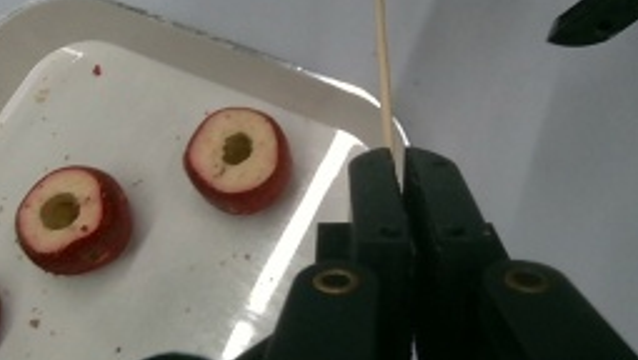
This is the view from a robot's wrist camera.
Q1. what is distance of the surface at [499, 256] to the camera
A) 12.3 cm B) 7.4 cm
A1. B)

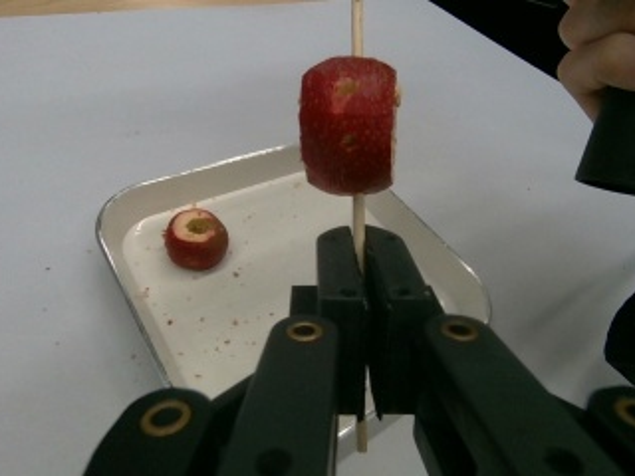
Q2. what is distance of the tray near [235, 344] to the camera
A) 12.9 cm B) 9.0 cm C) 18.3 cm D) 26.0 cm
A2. C)

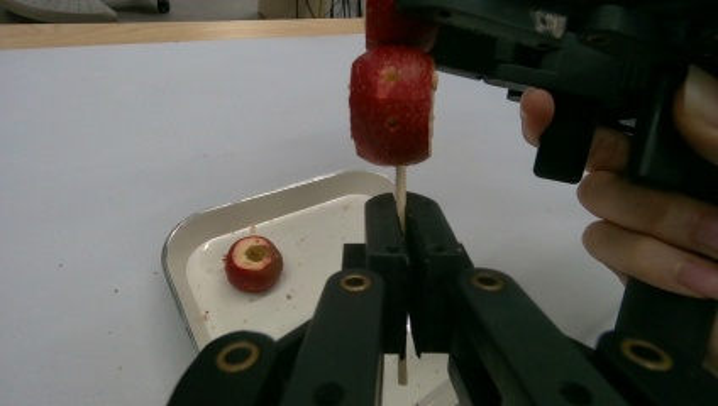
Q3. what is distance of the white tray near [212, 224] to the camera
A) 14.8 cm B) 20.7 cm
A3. B)

